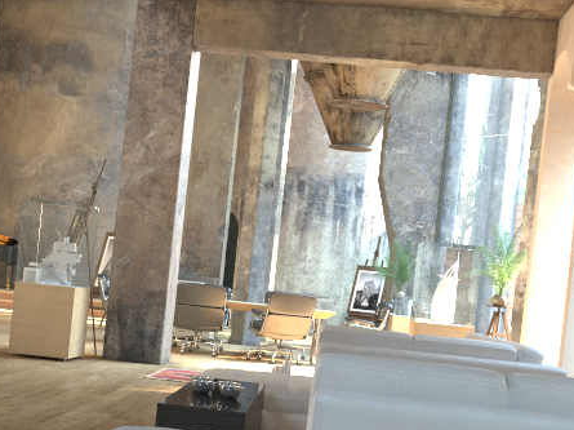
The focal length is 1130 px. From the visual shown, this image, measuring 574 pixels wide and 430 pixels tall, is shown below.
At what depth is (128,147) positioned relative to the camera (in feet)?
38.7

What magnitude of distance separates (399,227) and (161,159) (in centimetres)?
706

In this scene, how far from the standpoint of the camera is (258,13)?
1185 cm

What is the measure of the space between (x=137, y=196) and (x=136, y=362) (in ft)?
5.63

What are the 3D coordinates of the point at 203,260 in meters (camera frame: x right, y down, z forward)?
(-1.39, 0.75, 18.65)

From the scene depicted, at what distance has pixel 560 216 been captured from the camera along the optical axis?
38.3 feet

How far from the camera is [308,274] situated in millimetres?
25055

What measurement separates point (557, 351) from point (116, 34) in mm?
16596

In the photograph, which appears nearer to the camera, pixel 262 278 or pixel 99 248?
pixel 262 278

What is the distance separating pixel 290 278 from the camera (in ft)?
82.2

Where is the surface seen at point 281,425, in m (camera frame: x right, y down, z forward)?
(-0.03, 1.16, 6.22)

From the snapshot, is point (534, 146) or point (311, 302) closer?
point (311, 302)

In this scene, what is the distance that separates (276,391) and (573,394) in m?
3.30

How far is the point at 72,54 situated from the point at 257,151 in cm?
917

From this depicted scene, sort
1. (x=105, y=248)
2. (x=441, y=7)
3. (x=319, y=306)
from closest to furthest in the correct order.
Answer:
1. (x=441, y=7)
2. (x=105, y=248)
3. (x=319, y=306)

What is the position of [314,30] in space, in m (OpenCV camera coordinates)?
(0.26, -1.87, 11.82)

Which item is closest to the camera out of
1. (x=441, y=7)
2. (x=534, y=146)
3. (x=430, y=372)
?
(x=430, y=372)

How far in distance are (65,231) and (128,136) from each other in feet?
109

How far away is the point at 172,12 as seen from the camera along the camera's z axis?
11886mm

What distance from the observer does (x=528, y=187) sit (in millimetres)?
16093

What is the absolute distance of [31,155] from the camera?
25493 millimetres

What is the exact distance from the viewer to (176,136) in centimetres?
1179

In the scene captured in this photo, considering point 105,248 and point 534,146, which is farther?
point 105,248
